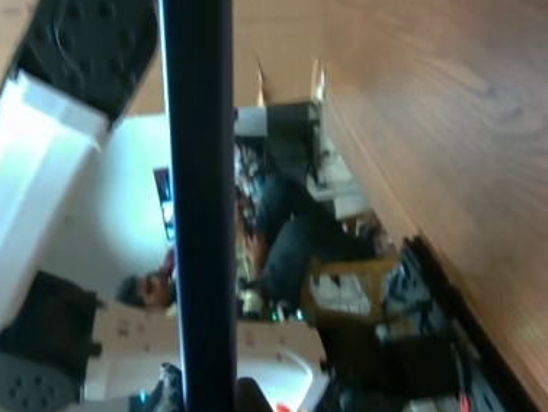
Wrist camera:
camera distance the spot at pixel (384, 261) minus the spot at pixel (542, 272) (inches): 77
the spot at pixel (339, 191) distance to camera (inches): 127
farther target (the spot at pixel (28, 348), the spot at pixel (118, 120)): spot at pixel (28, 348)
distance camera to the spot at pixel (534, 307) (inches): 15
